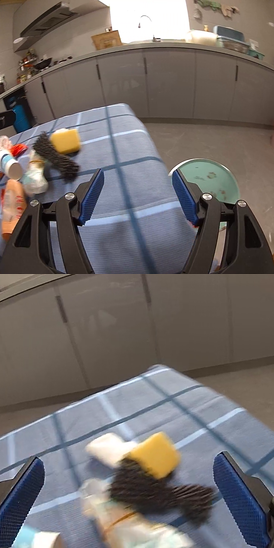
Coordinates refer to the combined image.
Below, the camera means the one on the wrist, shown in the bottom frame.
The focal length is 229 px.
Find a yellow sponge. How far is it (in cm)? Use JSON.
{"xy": [157, 454], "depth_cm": 28.1}
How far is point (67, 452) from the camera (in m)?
0.365
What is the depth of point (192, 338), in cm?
117.6
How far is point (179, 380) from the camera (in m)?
0.478
